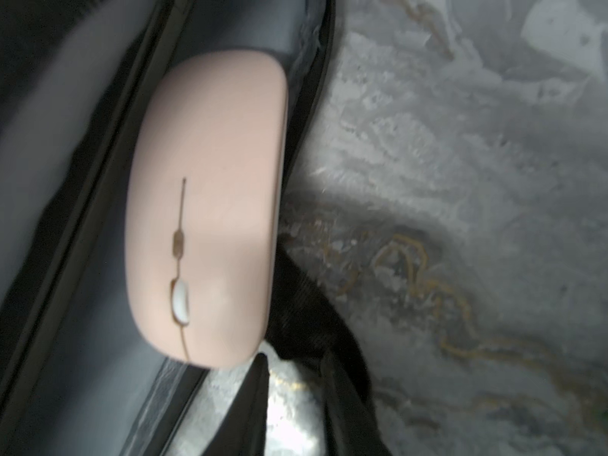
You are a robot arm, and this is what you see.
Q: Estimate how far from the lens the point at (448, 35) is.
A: 10.7 cm
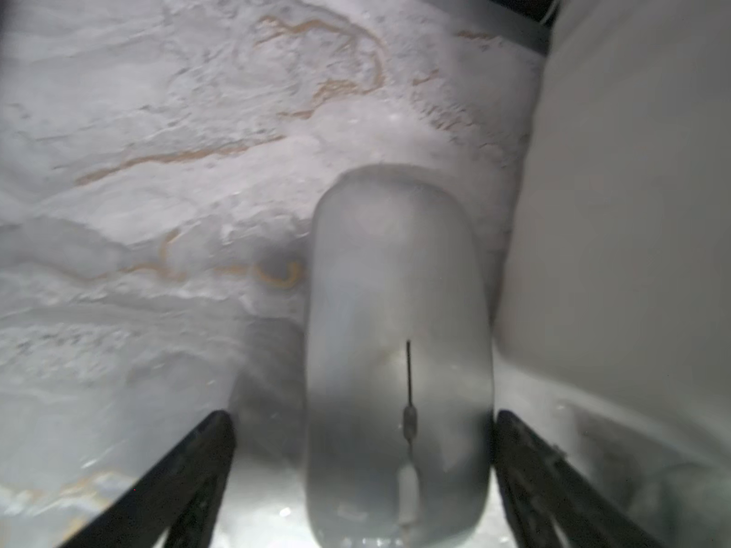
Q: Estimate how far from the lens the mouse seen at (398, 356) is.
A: 8.6 cm
